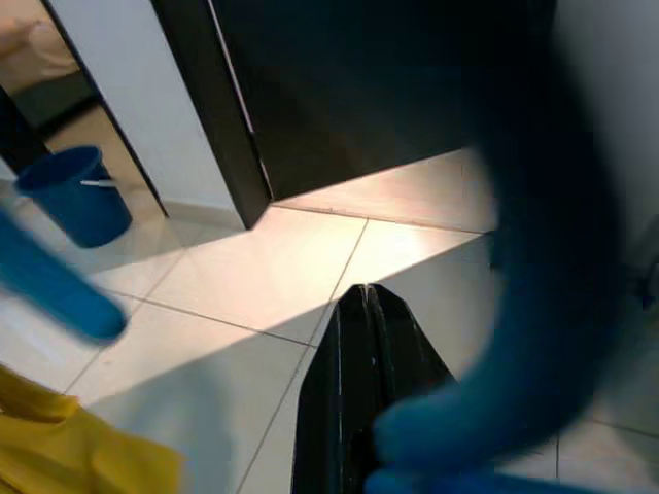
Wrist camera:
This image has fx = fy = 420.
The 3D distance between the surface at (449, 414) and the surface at (221, 475) comes to 93 cm.
As for the surface at (233, 477) and the surface at (108, 99), the farther away is the surface at (108, 99).
The surface at (173, 278) sits 131 cm from the camera.
The vector from the surface at (330, 285) to the surface at (401, 389) has a length of 106 cm.
Comparing the surface at (449, 414) and the surface at (221, 475), the smaller distance from the camera belongs to the surface at (449, 414).
Of the surface at (401, 389) and the surface at (330, 285), the one nearer the lens is the surface at (401, 389).
